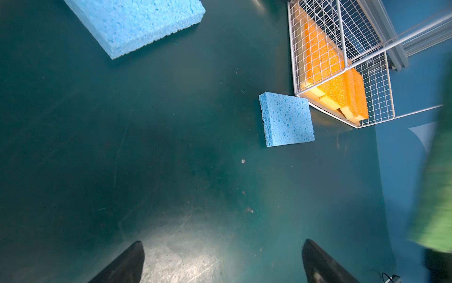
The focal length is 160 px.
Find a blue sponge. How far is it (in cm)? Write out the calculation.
Location: (286, 113)
Edge pixels: (283, 95), (290, 143)
Apparent size = √((290 − 283)² + (143 − 95)²) = 49 px
True size ≈ 7.2 cm
Depth = focal length × true size ÷ apparent size = 160 × 7.2 ÷ 49 = 23.5 cm
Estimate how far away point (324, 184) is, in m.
0.316
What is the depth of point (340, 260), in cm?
31.9
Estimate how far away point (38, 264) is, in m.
0.101
